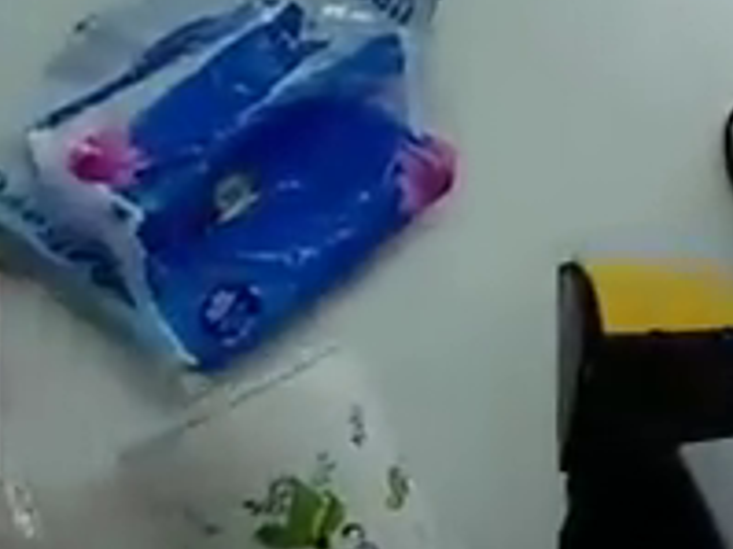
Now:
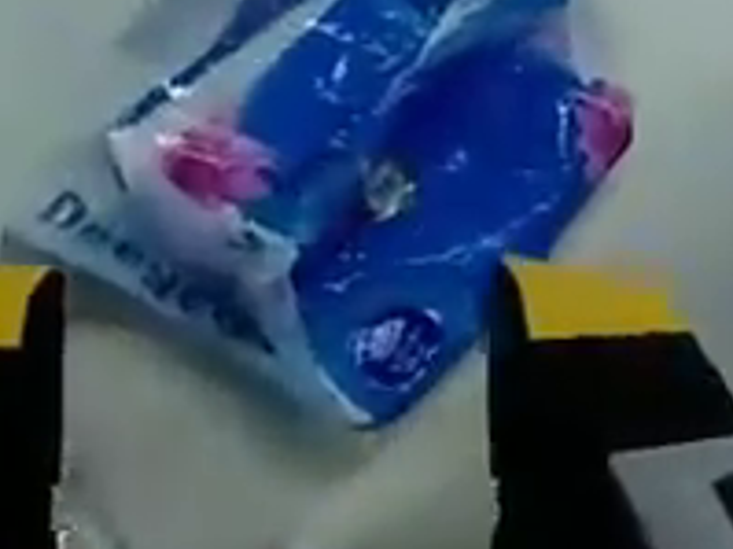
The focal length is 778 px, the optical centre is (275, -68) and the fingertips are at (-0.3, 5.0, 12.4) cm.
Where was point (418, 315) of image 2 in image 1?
[245, 291]
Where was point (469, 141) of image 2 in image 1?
[308, 168]
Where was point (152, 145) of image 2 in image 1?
[61, 144]
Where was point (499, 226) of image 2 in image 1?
[317, 239]
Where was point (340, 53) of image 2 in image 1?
[214, 91]
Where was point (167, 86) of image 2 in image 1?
[78, 103]
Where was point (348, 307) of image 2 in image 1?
[192, 279]
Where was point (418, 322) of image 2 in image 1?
[245, 296]
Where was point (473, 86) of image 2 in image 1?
[319, 127]
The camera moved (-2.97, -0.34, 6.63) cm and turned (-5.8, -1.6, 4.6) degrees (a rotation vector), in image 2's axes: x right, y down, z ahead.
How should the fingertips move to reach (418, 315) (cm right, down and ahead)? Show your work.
Same point in image 1: (245, 291)
Lens distortion: too large to triangulate
Estimated depth: about 17.3 cm
Right of the camera: about 3.5 cm
Down from the camera: about 9.4 cm
Offset = (right, down, depth) - fingertips = (3.5, 9.4, 17.3) - (-0.3, 5.0, 12.4) = (3.8, 4.4, 4.9) cm
Between the fingers? no
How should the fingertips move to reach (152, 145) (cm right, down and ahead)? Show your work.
Same point in image 1: (61, 144)
Lens distortion: too large to triangulate
Estimated depth: about 19.7 cm
Right of the camera: about -3.2 cm
Down from the camera: about 5.6 cm
Offset = (right, down, depth) - fingertips = (-3.2, 5.6, 19.7) - (-0.3, 5.0, 12.4) = (-2.9, 0.6, 7.3) cm
Between the fingers? no
